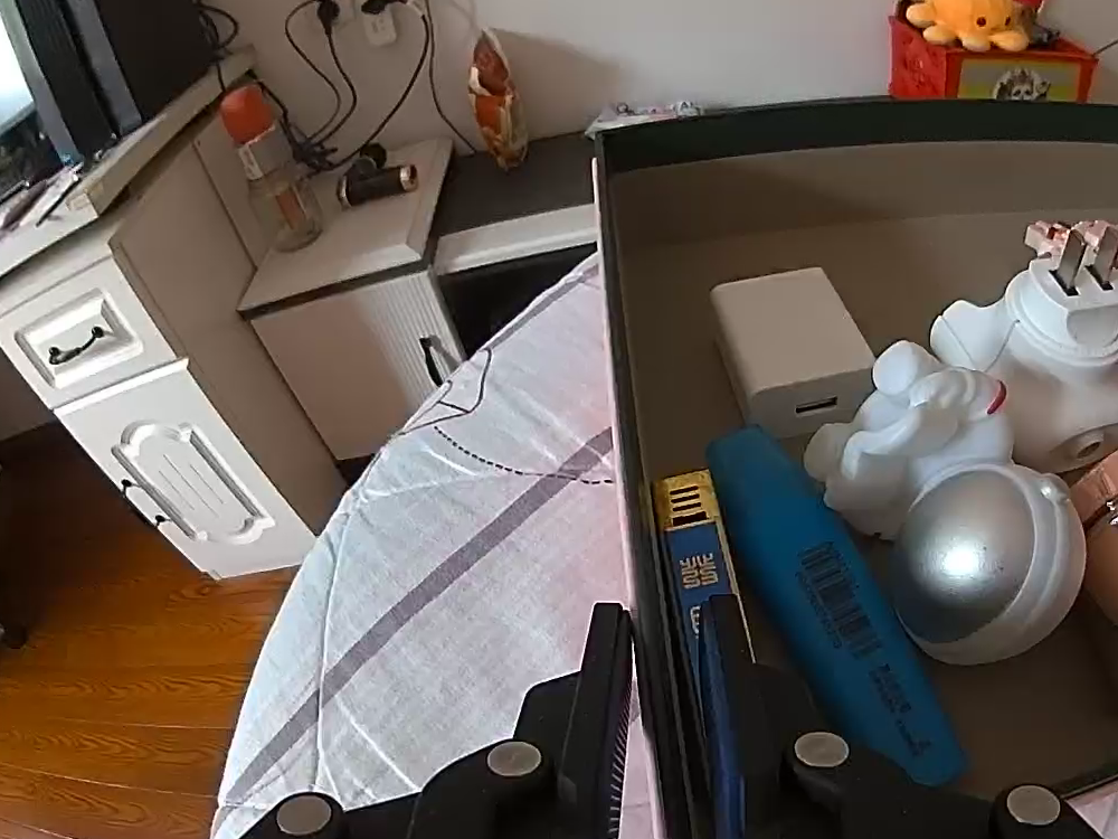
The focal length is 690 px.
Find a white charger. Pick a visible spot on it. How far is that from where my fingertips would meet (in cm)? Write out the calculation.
Where the fingertips would meet: at (654, 625), depth ≈ 13.1 cm
White charger: at (794, 349), depth ≈ 18.8 cm
Ahead = object depth - fingertip depth = 18.8 - 13.1 = 5.7 cm
Right of the fingertips ≈ 3.9 cm
Down from the fingertips ≈ -6.1 cm
Distance = sqrt(ahead^2 + right^2 + down^2) = sqrt(5.7^2 + 3.9^2 + (-6.1)^2) = 9.2 cm
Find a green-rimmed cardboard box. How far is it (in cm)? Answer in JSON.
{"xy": [911, 203], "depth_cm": 25.6}
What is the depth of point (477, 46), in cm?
91.1
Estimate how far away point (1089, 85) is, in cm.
90.0
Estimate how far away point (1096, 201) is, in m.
0.26
